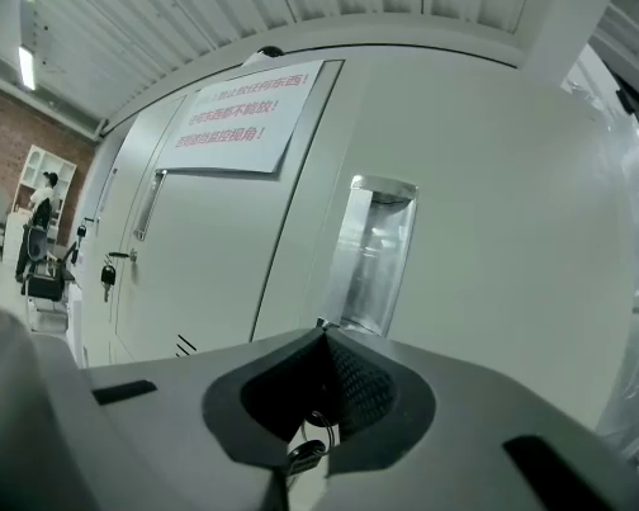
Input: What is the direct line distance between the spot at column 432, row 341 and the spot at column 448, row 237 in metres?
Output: 0.063
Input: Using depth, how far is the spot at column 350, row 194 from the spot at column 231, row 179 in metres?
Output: 0.113
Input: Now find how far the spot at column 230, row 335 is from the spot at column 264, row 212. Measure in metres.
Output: 0.101
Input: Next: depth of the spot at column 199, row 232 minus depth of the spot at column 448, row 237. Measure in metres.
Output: 0.063
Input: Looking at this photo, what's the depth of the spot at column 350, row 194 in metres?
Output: 0.125
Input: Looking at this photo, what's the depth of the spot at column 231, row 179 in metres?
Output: 0.161
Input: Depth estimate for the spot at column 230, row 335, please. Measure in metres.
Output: 0.142
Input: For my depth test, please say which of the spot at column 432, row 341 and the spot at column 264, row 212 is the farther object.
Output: spot at column 264, row 212
